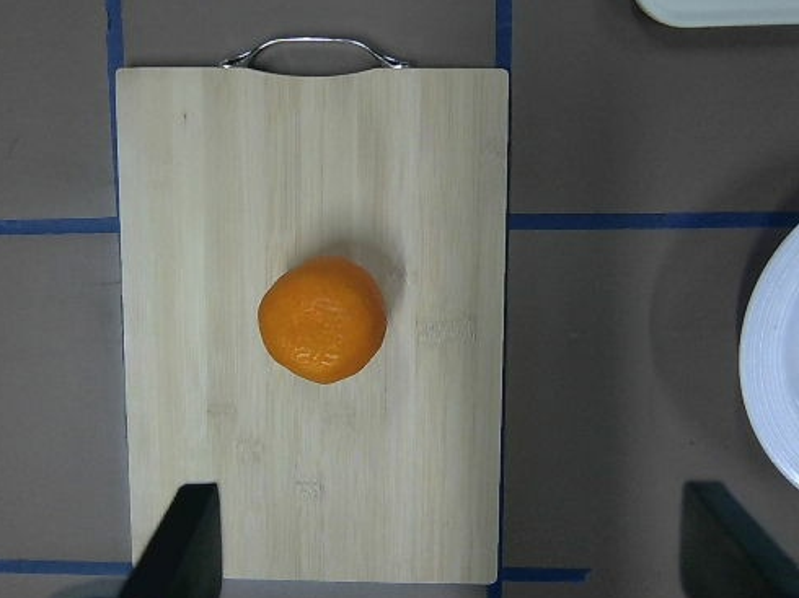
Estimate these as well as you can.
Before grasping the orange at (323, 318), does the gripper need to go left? yes
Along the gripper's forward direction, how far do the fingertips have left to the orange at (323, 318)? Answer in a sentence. Depth-wise, along the approach, the orange at (323, 318) lies in front of the fingers by 247mm.
